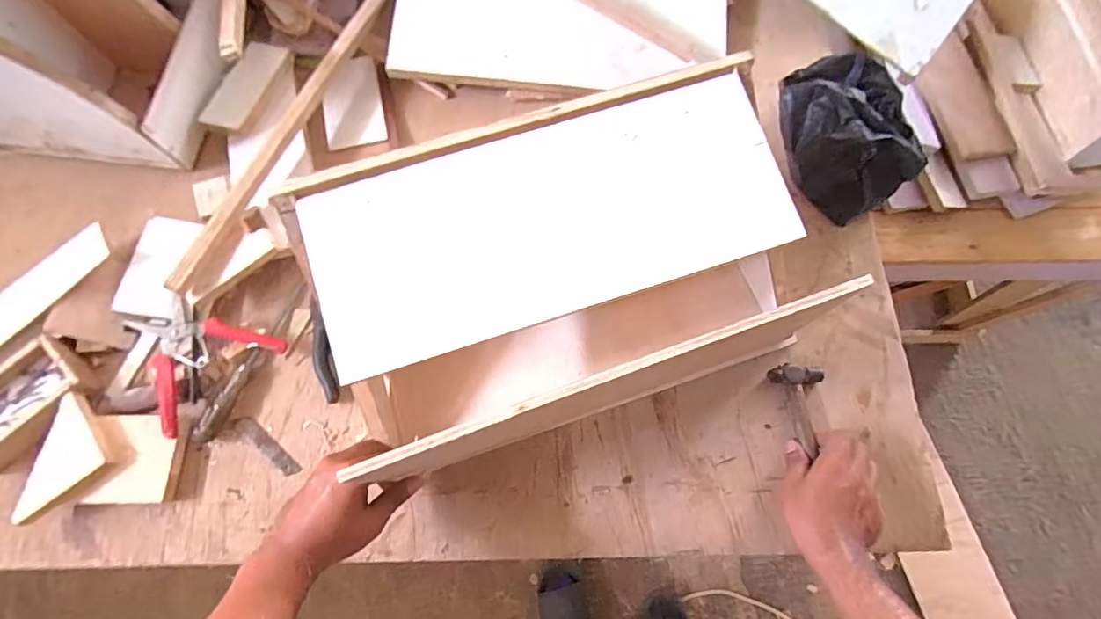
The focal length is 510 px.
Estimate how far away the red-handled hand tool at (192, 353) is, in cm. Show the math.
Opposite edges: (164, 436), (286, 341)
Real size across the line of sight ≈ 18.5 cm
Size in pixels = √((286 − 164)² + (436 − 341)²) = 155 px
Distance = focal length × real size ÷ size in pixels = 510 × 18.5 ÷ 155 = 60.9 cm
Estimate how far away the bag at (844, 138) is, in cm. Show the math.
Opposite edges: (809, 63), (878, 206)
Real size across the line of sight ≈ 20.4 cm
Size in pixels = √((878 − 809)² + (206 − 63)²) = 159 px
Distance = focal length × real size ÷ size in pixels = 510 × 20.4 ÷ 159 = 65.4 cm
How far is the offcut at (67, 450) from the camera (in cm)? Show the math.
Opposite edges: (77, 392), (19, 525)
Real size across the line of sight ≈ 15.8 cm
Size in pixels = √((77 − 19)² + (525 − 392)²) = 145 px
Distance = focal length × real size ÷ size in pixels = 510 × 15.8 ÷ 145 = 55.6 cm
